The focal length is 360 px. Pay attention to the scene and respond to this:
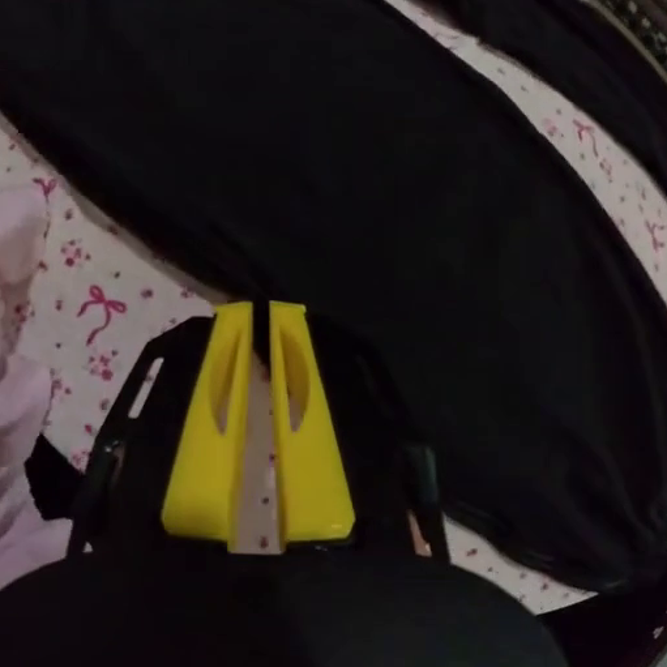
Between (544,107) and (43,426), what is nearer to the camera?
(43,426)

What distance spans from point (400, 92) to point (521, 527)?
0.305 m

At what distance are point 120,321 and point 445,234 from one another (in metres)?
0.208

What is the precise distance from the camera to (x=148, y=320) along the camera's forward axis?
0.200 metres

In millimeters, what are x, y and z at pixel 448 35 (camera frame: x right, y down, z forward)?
(115, -251, 252)

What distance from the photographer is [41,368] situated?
0.183 meters

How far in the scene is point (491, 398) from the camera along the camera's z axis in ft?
0.719

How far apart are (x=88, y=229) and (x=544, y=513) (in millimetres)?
365

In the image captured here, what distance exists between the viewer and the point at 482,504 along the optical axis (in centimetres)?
21.7

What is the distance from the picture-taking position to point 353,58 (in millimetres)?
221

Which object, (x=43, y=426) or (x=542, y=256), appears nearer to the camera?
(x=43, y=426)

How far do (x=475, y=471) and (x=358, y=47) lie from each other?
0.978 feet

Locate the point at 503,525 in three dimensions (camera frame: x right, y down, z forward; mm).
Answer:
(119, 126, 219)

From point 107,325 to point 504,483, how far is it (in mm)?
269

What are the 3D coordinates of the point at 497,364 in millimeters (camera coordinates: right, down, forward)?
(103, 20, 221)

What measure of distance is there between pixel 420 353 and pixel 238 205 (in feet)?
0.450

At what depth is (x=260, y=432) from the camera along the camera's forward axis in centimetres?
20.5

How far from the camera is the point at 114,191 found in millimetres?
196

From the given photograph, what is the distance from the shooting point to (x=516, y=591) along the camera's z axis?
0.728 ft

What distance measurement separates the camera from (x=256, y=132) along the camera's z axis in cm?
20.3

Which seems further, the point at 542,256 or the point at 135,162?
the point at 542,256
